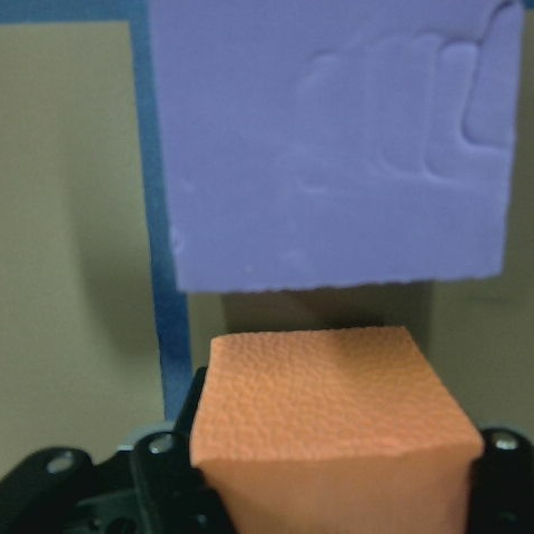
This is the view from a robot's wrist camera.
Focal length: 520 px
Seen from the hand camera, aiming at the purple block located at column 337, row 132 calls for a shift up.
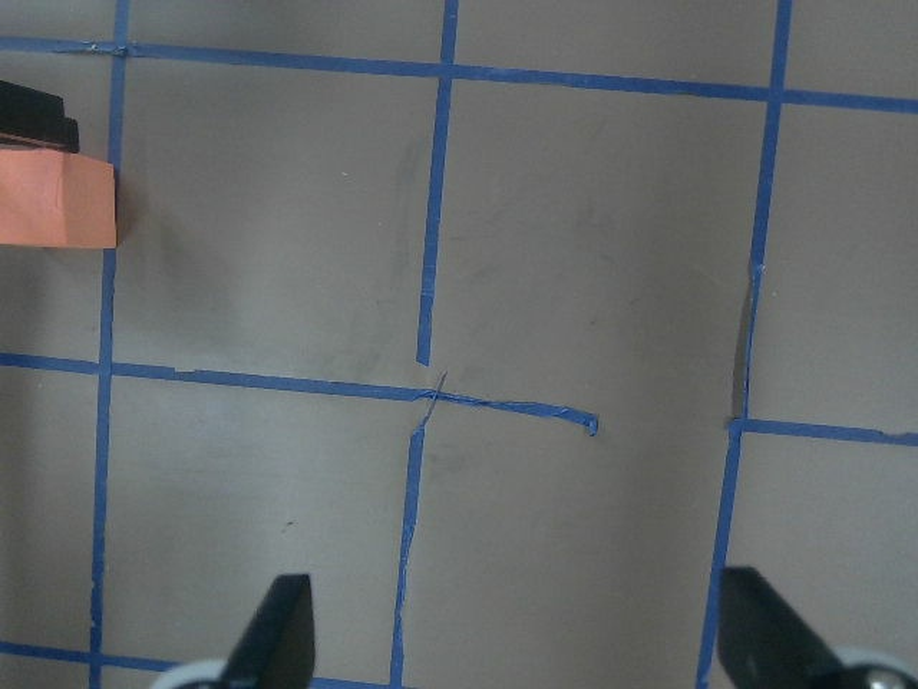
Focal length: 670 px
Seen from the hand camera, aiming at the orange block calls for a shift up.
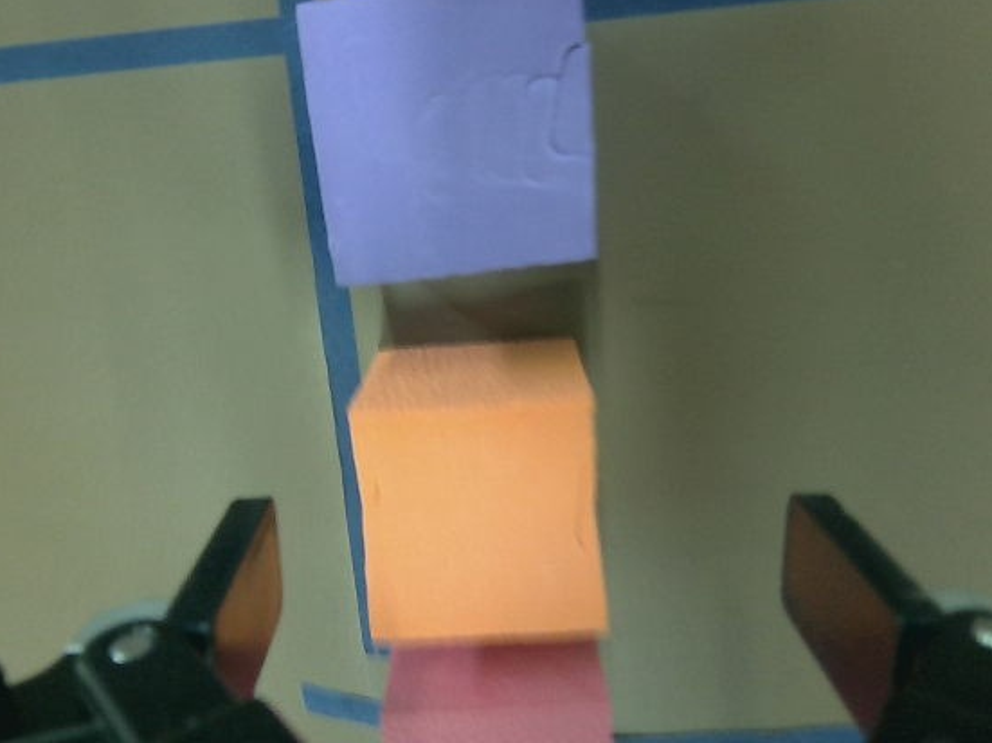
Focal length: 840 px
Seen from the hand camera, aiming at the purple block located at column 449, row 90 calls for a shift up.
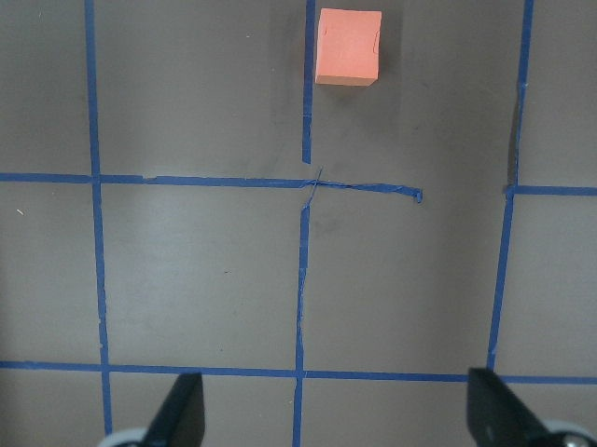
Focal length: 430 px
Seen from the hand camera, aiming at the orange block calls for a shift up.
